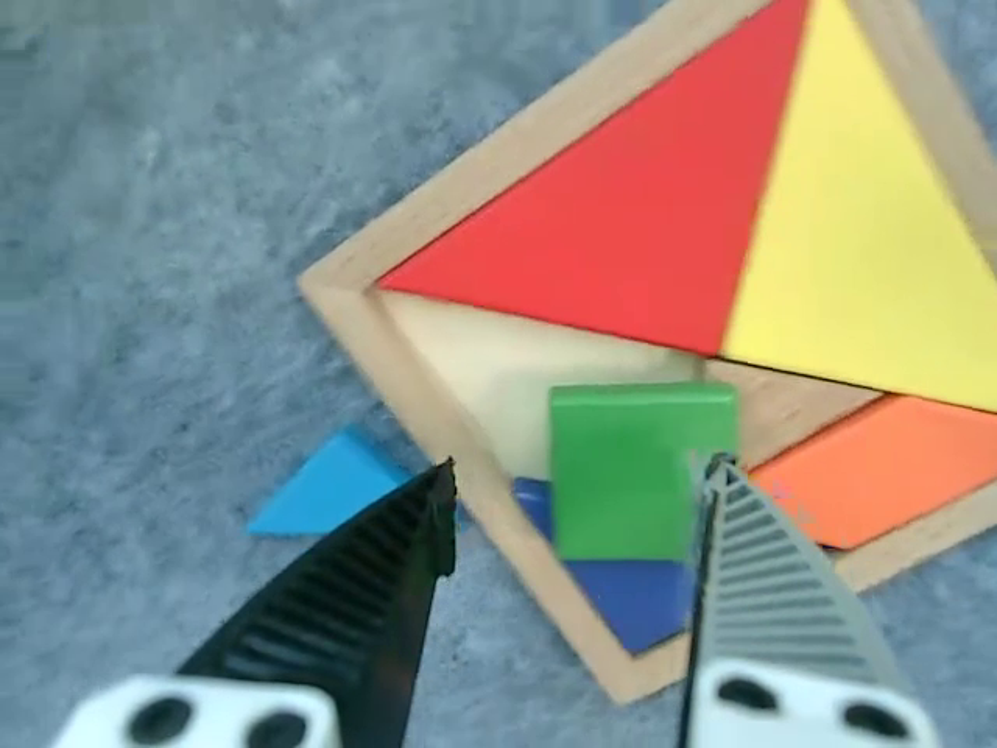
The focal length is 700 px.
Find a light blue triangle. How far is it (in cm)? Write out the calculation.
Location: (335, 488)
Edges: (257, 534), (384, 449)
Size in the image = √((384 − 257)² + (534 − 449)²) = 153 px
True size ≈ 3.4 cm
Distance from the camera = focal length × true size / size in the image = 700 × 3.4 / 153 = 15.6 cm
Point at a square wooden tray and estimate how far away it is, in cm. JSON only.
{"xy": [335, 287], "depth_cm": 14.2}
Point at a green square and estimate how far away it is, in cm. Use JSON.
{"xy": [639, 469], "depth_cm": 13.9}
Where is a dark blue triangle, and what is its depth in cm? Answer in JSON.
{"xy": [631, 599], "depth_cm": 15.4}
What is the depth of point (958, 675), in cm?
16.3
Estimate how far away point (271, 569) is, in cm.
17.1
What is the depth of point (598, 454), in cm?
13.9
